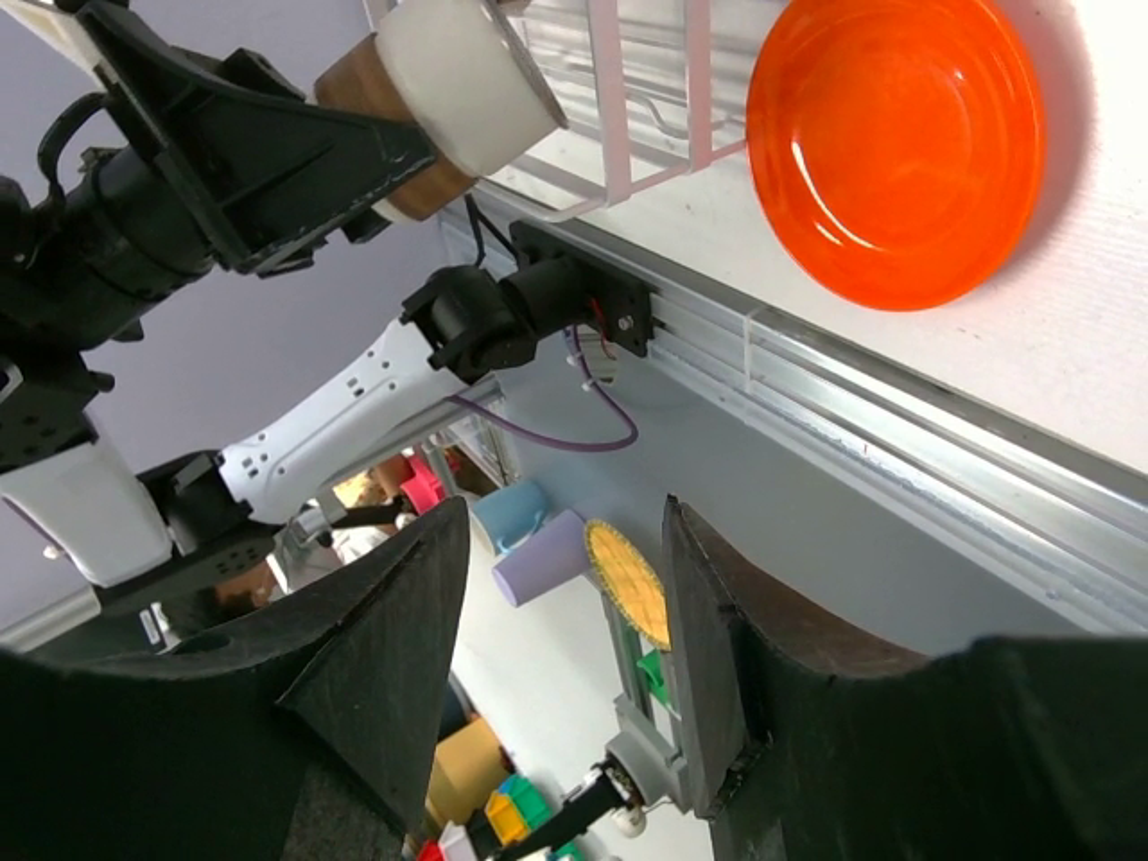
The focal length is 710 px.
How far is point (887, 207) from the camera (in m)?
0.33
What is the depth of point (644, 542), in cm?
79.7
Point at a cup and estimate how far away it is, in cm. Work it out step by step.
Pixel: (551, 556)
Endpoints: (529, 539), (562, 583)
Size in pixels = sqrt((562 - 529)^2 + (583 - 539)^2) = 55 px
Real size: about 7.2 cm
Distance = focal length * real size / size in pixels = 710 * 7.2 / 55 = 92.9 cm
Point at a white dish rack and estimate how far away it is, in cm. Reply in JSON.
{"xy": [648, 76], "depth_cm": 43.4}
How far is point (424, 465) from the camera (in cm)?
157.5
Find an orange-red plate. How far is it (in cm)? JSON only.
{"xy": [894, 112], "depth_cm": 30.5}
